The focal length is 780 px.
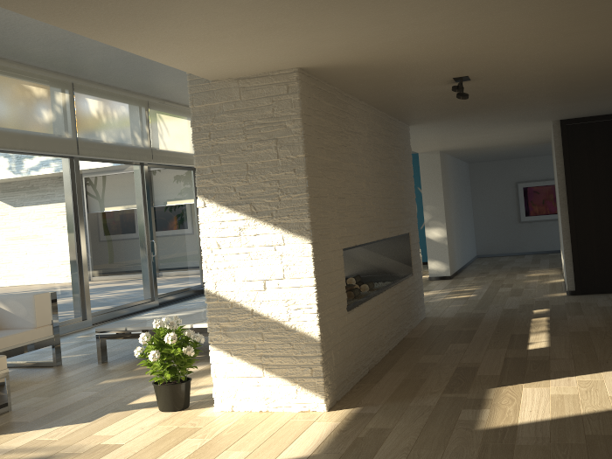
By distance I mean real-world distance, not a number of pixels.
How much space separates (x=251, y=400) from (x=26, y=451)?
1.26m

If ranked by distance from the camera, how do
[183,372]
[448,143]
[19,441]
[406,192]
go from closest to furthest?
1. [19,441]
2. [183,372]
3. [406,192]
4. [448,143]

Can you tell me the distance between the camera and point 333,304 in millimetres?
4698

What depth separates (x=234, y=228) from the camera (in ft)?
14.8

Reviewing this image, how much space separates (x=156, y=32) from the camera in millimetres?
3315

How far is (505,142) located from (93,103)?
5.77m

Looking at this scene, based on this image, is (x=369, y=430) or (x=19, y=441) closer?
(x=369, y=430)

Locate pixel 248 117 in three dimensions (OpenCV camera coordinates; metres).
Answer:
(-0.33, -0.65, 4.47)

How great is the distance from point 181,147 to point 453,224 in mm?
4552

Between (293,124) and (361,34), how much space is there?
835 millimetres

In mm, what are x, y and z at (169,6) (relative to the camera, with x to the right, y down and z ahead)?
(-527, -858, 2944)

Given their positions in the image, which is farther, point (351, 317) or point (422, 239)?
point (422, 239)

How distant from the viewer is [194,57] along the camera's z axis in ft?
12.7

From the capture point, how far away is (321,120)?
4792 millimetres

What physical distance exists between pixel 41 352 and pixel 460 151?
24.3 feet

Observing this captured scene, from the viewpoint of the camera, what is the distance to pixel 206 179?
456 centimetres

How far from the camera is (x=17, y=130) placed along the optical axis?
8181mm

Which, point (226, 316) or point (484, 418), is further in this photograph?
point (226, 316)

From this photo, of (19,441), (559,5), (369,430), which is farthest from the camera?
(19,441)

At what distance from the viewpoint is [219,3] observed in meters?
2.97

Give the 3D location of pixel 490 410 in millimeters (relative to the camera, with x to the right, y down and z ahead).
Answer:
(977, 958, 4184)

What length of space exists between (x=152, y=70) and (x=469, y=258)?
7662mm

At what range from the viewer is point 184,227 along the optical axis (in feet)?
40.8
